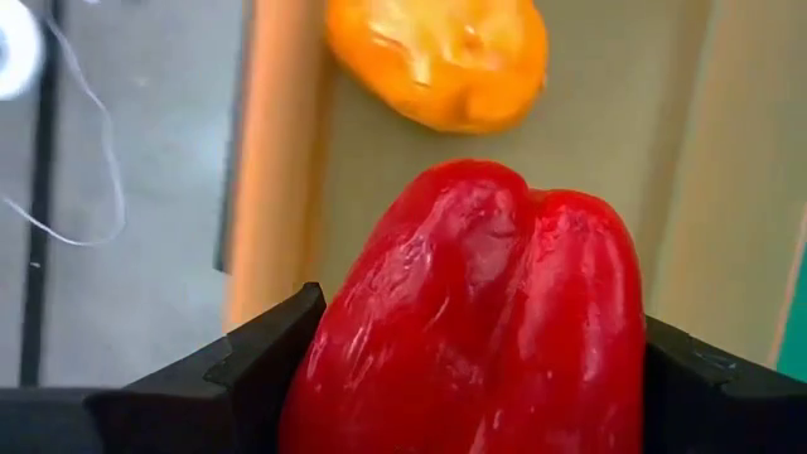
Q: The orange pepper at (449, 56): how do the jaws need to move on all three axes to get there?
(1) 0.4 centimetres right, then 6.4 centimetres up, then 5.7 centimetres forward
(2) 0.4 centimetres right, then 6.4 centimetres down, then 5.7 centimetres forward
A: (1) 0.4 centimetres right, then 6.4 centimetres up, then 5.7 centimetres forward
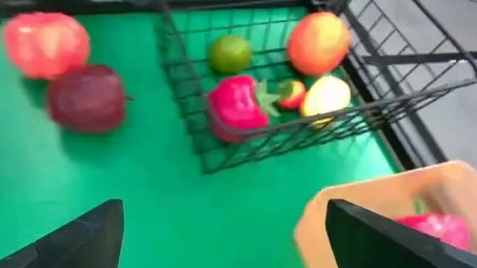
Q: The red toy tomato at (47, 41): how do the jaws need to move on all three axes to get there?
(1) 16.1 centimetres left, then 4.7 centimetres up, then 25.6 centimetres forward
(2) 16.1 centimetres right, then 4.7 centimetres up, then 25.6 centimetres forward
(3) 16.1 centimetres left, then 4.7 centimetres down, then 25.6 centimetres forward
(4) 16.1 centimetres right, then 4.7 centimetres down, then 25.6 centimetres forward
A: (1) 16.1 centimetres left, then 4.7 centimetres up, then 25.6 centimetres forward
